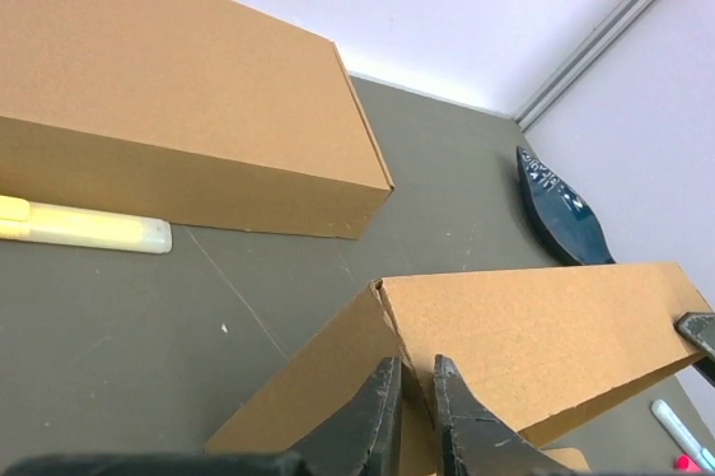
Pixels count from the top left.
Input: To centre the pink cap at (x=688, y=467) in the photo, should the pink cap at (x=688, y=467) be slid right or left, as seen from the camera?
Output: left
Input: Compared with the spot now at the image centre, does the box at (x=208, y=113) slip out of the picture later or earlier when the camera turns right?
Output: earlier
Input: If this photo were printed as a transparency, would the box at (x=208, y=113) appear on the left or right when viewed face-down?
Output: right
